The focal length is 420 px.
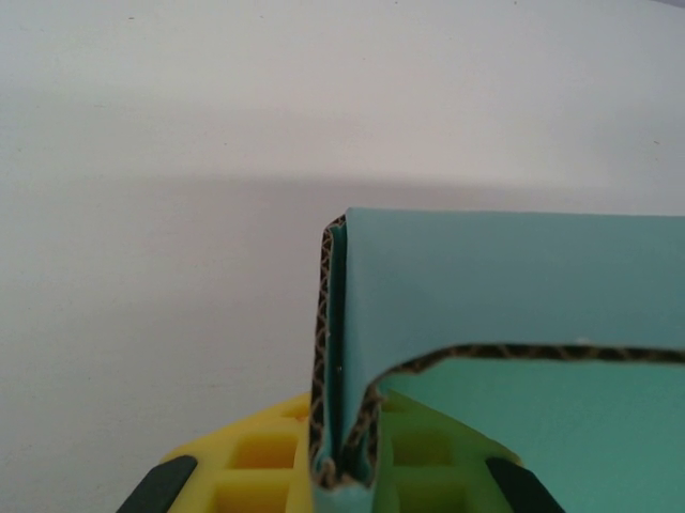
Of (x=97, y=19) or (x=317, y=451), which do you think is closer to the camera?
(x=317, y=451)

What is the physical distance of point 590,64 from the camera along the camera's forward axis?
353mm

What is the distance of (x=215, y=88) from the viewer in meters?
0.22

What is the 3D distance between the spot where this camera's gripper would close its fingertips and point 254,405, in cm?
7.1

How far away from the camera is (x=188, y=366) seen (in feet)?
0.50

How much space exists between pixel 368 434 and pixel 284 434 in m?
0.01

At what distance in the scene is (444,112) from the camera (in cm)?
26.5

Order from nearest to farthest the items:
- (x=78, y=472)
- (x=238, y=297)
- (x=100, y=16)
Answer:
1. (x=78, y=472)
2. (x=238, y=297)
3. (x=100, y=16)

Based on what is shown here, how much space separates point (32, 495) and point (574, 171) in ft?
1.04

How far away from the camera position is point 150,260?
0.17 meters

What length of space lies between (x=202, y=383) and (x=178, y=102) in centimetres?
13.8

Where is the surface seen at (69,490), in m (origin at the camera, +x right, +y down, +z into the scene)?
(-0.082, 0.071, 0.127)

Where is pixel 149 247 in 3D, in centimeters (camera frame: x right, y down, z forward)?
(-7.7, -0.4, 16.9)

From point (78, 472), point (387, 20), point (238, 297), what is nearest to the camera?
point (78, 472)

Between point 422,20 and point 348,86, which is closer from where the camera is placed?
point 348,86

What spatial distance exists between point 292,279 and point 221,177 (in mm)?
60

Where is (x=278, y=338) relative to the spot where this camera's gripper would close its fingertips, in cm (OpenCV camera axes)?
(-2.6, -0.2, 7.4)

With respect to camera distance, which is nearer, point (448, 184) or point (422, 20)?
point (448, 184)

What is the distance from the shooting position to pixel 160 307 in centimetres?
16.0

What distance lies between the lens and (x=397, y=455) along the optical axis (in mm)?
72

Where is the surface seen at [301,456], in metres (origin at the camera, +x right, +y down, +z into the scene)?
(-0.006, 0.034, 0.071)

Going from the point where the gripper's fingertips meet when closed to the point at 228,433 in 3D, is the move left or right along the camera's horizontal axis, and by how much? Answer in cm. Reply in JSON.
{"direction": "left", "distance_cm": 2.1}

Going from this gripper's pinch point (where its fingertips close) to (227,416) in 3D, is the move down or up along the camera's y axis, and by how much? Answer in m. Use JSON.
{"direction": "down", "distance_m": 0.022}

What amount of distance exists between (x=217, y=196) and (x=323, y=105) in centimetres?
8.8

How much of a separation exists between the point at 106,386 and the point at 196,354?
0.03m

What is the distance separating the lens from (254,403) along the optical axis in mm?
153

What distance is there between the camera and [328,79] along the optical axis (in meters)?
0.25
